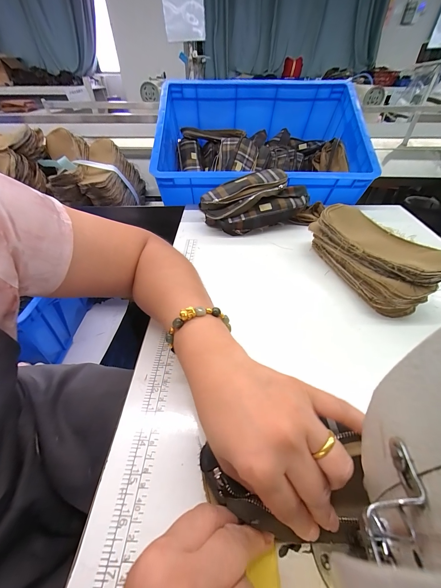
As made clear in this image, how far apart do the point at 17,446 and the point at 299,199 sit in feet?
1.919

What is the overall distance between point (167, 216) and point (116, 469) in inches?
21.75

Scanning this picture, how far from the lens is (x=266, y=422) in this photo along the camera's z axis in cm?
15.2

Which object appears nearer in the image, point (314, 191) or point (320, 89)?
point (314, 191)

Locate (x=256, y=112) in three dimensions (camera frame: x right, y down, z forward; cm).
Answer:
(11.1, -56.3, 73.0)

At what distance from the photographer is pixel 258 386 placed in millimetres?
175

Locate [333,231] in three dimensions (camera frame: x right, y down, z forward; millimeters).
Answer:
(184, -102, 383)

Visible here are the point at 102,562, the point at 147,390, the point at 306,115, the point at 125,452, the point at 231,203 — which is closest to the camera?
the point at 102,562

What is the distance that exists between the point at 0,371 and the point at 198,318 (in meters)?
0.186

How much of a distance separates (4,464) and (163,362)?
0.186 m

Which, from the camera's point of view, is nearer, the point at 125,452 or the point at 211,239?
the point at 125,452

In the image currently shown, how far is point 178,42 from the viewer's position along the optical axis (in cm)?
136.7

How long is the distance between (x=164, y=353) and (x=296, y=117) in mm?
806

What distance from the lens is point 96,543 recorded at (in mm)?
171

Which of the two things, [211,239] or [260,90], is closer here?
[211,239]

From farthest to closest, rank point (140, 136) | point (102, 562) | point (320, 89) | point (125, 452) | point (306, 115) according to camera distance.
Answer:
point (140, 136) → point (306, 115) → point (320, 89) → point (125, 452) → point (102, 562)

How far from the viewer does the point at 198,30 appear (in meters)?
1.193

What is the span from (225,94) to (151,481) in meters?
0.850

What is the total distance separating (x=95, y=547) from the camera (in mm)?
170

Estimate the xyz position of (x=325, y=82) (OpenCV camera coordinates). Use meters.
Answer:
(0.280, -0.562, 0.625)

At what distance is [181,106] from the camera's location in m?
0.696

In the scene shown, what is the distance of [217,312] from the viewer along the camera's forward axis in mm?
246

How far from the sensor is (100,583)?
0.158 m
